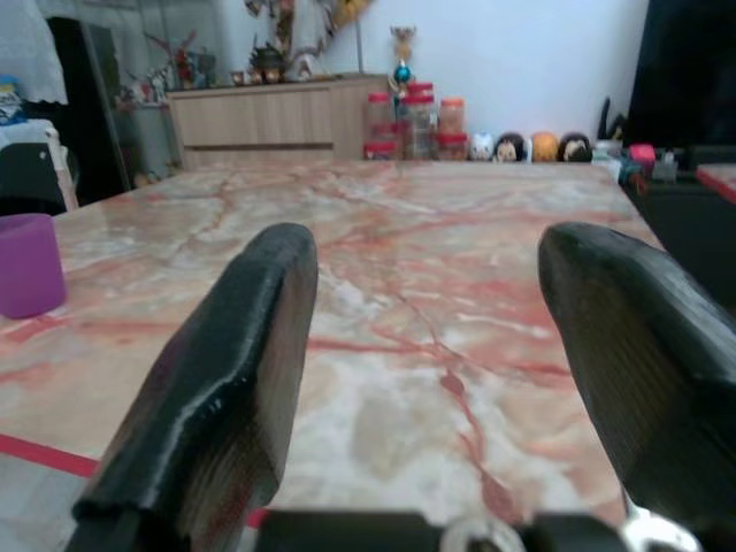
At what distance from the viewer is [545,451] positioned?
0.252 metres

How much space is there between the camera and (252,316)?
2.47 inches

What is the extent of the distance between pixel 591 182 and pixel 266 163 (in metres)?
0.696

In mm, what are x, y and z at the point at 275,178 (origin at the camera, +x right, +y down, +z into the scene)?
(-187, -189, 941)

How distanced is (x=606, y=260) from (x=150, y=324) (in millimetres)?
403

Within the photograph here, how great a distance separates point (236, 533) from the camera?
2.51 inches

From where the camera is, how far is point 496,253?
1.699ft

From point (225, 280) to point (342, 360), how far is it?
276 mm

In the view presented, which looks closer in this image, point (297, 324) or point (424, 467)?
point (297, 324)

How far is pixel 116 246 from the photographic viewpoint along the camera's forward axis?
0.604m

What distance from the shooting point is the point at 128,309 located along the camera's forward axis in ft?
1.423

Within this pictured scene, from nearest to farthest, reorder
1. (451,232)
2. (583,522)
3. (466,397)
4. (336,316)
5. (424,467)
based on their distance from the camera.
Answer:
(583,522) < (424,467) < (466,397) < (336,316) < (451,232)

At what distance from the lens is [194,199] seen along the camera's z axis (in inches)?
32.35

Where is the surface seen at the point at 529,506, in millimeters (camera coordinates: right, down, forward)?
(78, 112, 222)

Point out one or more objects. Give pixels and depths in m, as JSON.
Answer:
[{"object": "cup", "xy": [27, 265], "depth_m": 0.412}]

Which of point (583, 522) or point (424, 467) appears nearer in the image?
point (583, 522)

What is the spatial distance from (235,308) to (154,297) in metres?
0.434

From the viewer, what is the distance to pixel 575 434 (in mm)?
262
